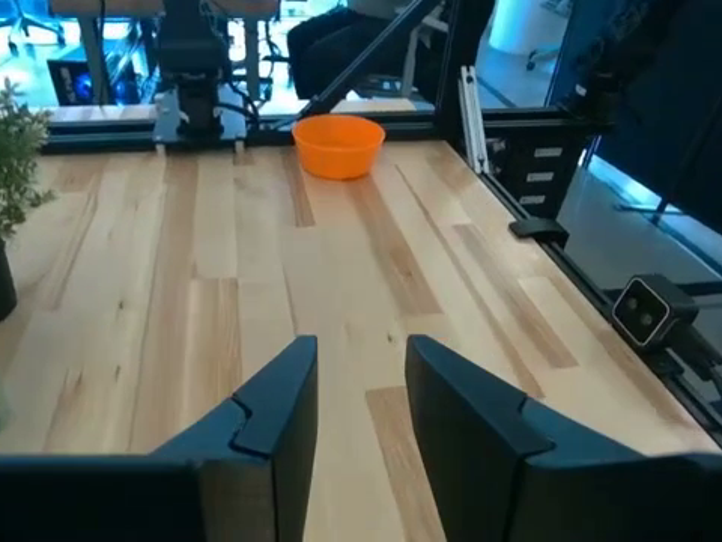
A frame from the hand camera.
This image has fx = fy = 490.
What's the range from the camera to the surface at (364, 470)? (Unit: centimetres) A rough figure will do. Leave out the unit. 31
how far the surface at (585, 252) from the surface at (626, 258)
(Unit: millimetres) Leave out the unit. 164
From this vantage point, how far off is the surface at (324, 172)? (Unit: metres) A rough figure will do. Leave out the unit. 0.62
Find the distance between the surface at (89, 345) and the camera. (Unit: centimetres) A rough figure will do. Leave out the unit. 37
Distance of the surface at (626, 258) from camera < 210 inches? Yep
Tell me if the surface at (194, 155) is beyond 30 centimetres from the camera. Yep
